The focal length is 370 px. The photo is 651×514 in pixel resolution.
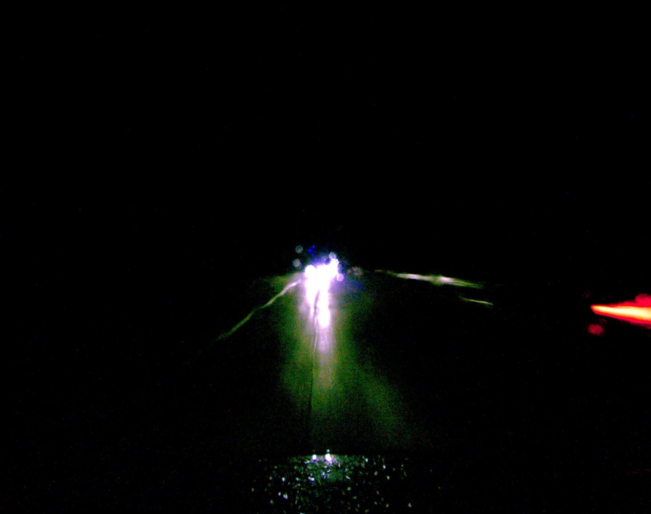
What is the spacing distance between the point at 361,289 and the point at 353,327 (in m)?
12.1

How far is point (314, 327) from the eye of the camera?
9.46 metres

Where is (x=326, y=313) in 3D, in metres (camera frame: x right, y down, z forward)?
(-0.04, 1.82, 12.03)

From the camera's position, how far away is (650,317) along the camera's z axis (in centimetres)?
353

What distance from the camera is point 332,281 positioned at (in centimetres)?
3200

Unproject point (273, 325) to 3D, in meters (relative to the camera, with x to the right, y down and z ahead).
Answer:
(-1.48, 1.86, 10.17)

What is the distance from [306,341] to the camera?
7.85m

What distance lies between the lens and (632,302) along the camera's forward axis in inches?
151

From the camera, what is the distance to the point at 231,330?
349 inches

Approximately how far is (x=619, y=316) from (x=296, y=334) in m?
6.21

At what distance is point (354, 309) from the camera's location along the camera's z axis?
1255cm

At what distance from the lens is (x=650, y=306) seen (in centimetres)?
358

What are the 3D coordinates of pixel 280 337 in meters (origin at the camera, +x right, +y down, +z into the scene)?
(-1.07, 1.82, 8.42)

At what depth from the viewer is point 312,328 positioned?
9311 mm
